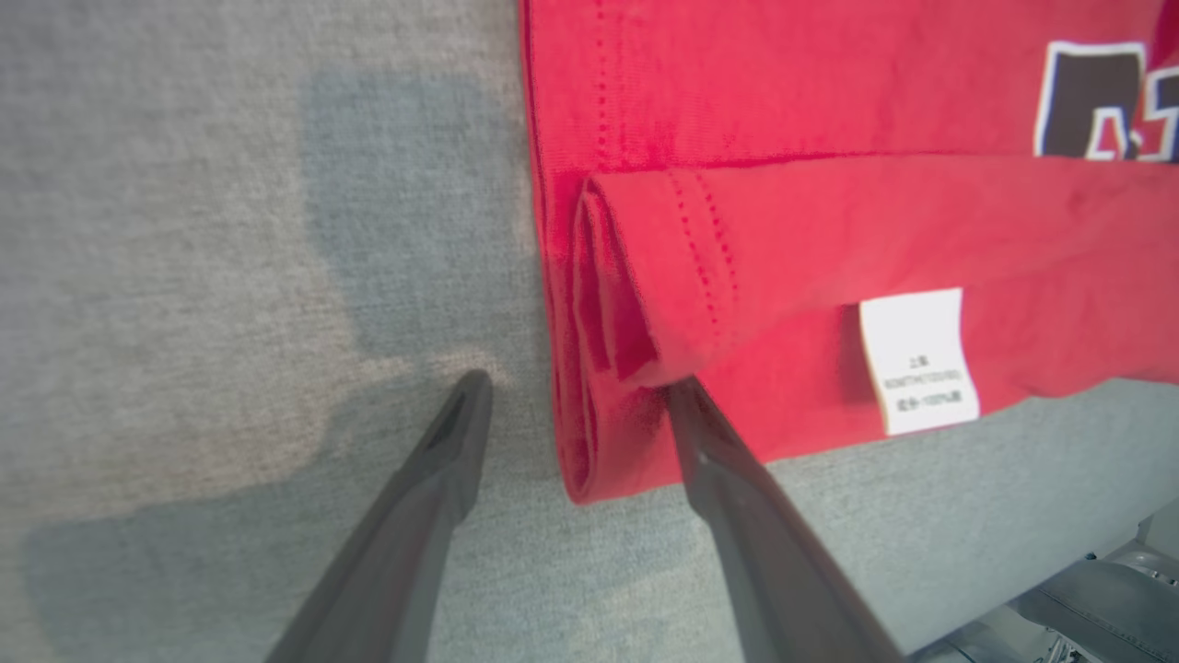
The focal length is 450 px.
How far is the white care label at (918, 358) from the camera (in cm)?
11.1
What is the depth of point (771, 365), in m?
0.112
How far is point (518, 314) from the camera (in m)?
0.092
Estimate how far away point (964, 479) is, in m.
0.162
